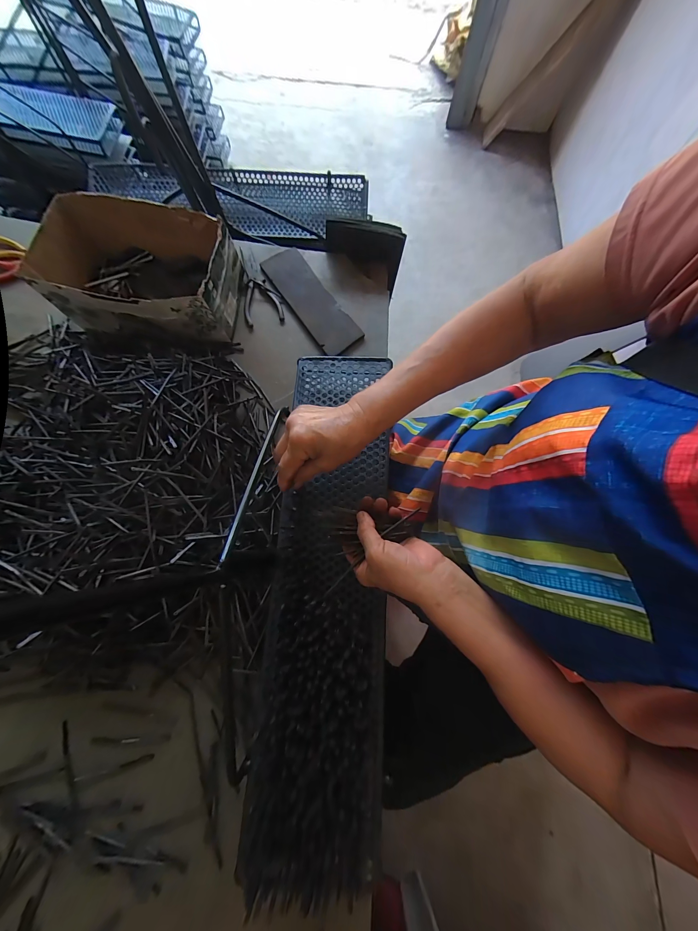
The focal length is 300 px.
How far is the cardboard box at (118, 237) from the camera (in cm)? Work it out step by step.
Endpoints: (24, 256), (240, 291)
Real span ≈ 38.1 cm
Span in the image = √((240 − 24)² + (291 − 256)²) = 219 px
Distance from the camera = focal length × real span / span in the image = 300 × 38.1 / 219 = 52.2 cm
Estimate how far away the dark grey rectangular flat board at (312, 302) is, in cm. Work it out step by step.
Endpoints: (273, 254), (348, 348)
Real span ≈ 23.4 cm
Span in the image = √((348 − 273)² + (348 − 254)²) = 120 px
Distance from the camera = focal length × real span / span in the image = 300 × 23.4 / 120 = 58.5 cm
